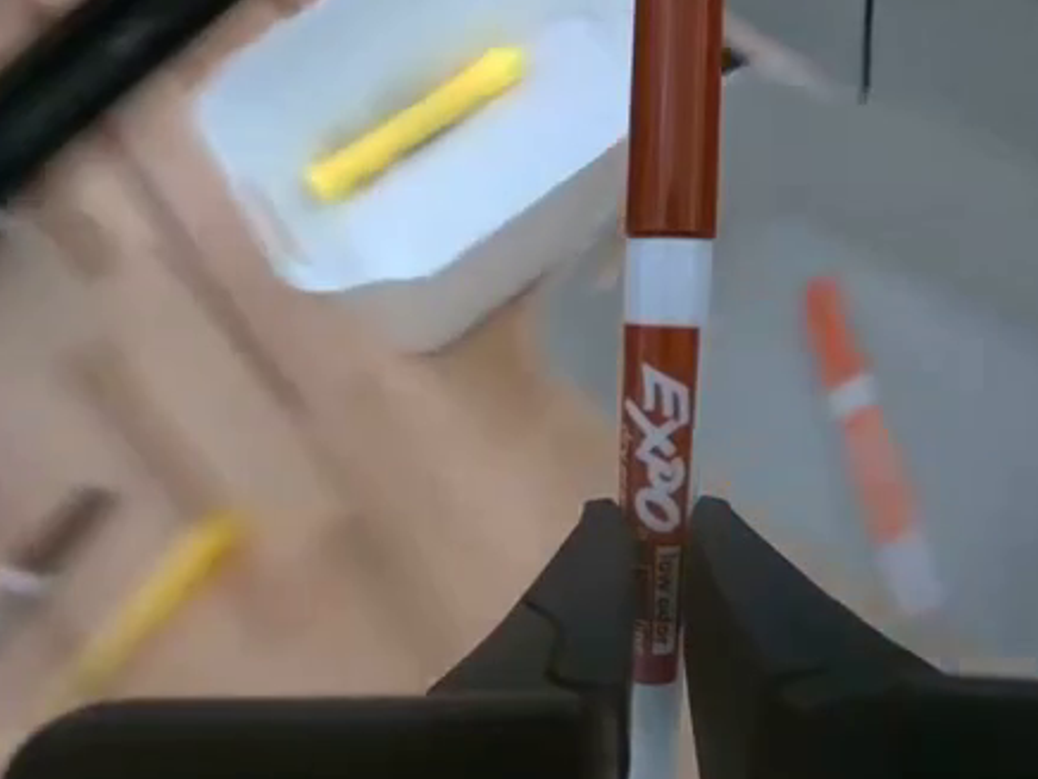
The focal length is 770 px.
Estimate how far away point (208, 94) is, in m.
0.324
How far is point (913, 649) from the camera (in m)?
0.268
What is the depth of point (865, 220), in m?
0.303
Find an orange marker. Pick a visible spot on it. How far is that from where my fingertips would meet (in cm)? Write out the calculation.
Where the fingertips would meet: at (646, 535), depth ≈ 10.9 cm
Orange marker: at (863, 425), depth ≈ 29.1 cm
Ahead = object depth - fingertip depth = 29.1 - 10.9 = 18.2 cm
Right of the fingertips ≈ 10.0 cm
Down from the fingertips ≈ -1.1 cm
Straight-line distance = sqrt(ahead^2 + right^2 + down^2) = sqrt(18.2^2 + 10.0^2 + (-1.1)^2) = 20.8 cm
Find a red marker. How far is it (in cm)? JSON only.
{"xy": [667, 284], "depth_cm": 9.0}
